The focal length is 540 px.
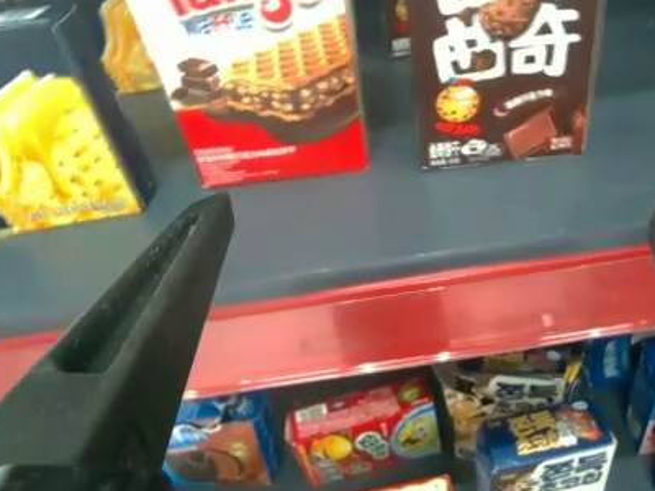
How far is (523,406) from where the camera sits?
1.648 ft

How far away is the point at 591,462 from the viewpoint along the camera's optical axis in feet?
1.420

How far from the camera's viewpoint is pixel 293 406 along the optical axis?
597 mm

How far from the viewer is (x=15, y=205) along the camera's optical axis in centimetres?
31.5

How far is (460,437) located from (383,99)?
1.257 ft

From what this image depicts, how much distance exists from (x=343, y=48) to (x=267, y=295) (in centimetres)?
12.5

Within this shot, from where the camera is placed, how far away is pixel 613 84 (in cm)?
34.4

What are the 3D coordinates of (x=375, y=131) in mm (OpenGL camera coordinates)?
(31, 72, -340)

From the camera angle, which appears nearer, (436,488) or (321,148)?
(321,148)

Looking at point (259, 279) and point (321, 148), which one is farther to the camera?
point (321, 148)

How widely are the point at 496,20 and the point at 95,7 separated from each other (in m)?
0.309

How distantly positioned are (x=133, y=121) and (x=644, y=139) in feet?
1.130

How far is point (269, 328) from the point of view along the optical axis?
24.6 centimetres

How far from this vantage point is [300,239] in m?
0.270

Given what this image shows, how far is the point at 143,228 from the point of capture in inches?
12.10

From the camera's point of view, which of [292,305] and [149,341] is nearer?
[149,341]

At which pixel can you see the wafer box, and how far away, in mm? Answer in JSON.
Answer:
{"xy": [259, 53], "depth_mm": 268}

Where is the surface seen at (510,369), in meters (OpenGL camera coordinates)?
(0.173, -0.117, -0.491)
